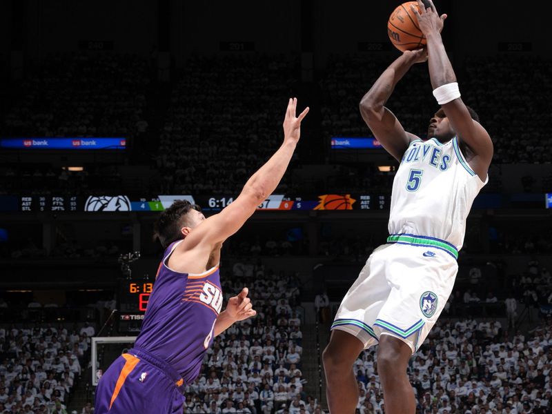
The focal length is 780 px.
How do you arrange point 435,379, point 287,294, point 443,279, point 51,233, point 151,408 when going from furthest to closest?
point 51,233, point 287,294, point 435,379, point 443,279, point 151,408

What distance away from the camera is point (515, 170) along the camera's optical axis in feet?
92.2

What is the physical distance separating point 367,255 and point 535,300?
19.9ft

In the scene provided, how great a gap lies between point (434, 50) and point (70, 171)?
79.7 ft

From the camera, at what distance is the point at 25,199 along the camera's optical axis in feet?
83.2

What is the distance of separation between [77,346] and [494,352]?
10844mm

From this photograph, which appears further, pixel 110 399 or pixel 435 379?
pixel 435 379

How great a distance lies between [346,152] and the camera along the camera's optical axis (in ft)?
98.0

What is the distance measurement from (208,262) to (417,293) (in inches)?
50.3

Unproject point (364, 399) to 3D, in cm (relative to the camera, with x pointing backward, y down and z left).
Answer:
(-1698, 418, -193)

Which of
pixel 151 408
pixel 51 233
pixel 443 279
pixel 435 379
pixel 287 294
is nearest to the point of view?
pixel 151 408

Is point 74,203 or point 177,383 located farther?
point 74,203

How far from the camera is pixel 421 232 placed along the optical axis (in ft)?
16.1

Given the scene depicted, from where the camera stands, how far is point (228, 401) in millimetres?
17109

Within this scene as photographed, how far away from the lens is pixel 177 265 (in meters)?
4.38

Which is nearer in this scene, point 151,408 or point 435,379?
point 151,408

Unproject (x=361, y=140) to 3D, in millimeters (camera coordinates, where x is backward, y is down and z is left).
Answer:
(-29078, -2480, -3174)

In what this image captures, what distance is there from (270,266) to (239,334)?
24.2ft

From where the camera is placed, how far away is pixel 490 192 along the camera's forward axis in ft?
86.2

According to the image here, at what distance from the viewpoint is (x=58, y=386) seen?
18.5 meters

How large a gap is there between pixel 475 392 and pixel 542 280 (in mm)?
9072

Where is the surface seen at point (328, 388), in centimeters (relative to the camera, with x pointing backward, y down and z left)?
(-497, 116, -33)

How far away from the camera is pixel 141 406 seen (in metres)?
4.12
